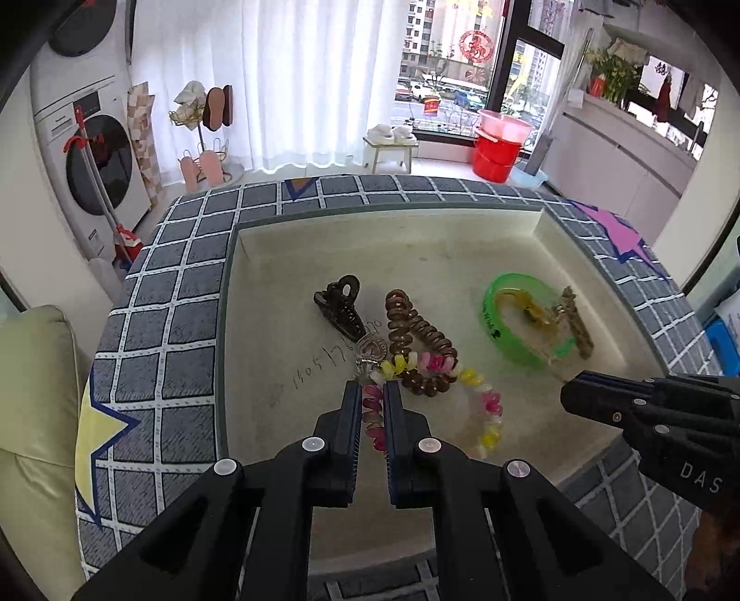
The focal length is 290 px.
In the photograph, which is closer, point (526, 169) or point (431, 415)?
point (431, 415)

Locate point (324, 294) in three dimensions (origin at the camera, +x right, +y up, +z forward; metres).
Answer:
(-0.027, 0.012, 0.159)

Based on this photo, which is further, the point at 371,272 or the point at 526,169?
the point at 526,169

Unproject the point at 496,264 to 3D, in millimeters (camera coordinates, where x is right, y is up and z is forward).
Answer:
(105, 44, 224)

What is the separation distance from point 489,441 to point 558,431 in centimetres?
5.6

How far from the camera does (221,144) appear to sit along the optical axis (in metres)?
1.289

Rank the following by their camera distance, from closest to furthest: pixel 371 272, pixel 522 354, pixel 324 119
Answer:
pixel 522 354, pixel 371 272, pixel 324 119

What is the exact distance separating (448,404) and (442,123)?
6.669ft

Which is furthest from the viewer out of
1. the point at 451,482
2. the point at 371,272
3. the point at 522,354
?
the point at 371,272

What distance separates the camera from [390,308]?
155 mm

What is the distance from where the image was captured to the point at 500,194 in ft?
1.041

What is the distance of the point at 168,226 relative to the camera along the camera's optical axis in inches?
9.06

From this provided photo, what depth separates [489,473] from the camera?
0.226 feet

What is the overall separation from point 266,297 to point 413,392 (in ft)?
0.365

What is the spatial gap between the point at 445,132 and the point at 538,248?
6.046 ft

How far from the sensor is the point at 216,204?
10.04 inches

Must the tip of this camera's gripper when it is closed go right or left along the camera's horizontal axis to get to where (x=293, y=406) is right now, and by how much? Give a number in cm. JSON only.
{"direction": "left", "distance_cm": 4.1}

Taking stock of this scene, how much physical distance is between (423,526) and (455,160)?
2106 millimetres

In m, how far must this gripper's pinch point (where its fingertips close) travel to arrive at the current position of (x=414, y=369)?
0.026

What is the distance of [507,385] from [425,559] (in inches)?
4.34

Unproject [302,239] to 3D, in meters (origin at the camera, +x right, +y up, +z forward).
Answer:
(-0.052, 0.056, 0.201)

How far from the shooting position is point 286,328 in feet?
0.548

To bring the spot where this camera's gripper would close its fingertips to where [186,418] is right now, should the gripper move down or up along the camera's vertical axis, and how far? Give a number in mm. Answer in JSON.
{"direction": "down", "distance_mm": 23}

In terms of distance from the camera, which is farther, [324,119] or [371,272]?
[324,119]

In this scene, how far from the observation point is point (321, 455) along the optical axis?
2.95 inches

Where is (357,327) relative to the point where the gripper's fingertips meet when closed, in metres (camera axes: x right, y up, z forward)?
(-0.009, 0.029, 0.034)

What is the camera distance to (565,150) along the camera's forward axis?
4.581 feet
